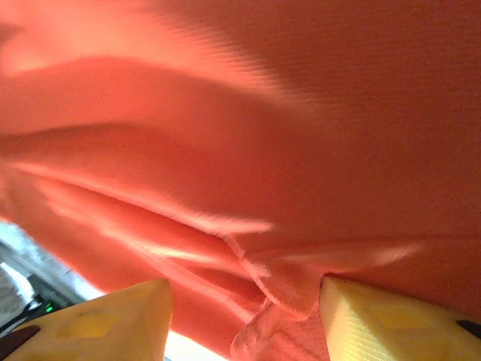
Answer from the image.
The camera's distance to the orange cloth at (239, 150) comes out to 93 mm.
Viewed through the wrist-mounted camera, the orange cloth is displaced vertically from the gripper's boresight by 41 mm up.
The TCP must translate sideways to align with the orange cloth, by 2 mm to the left.
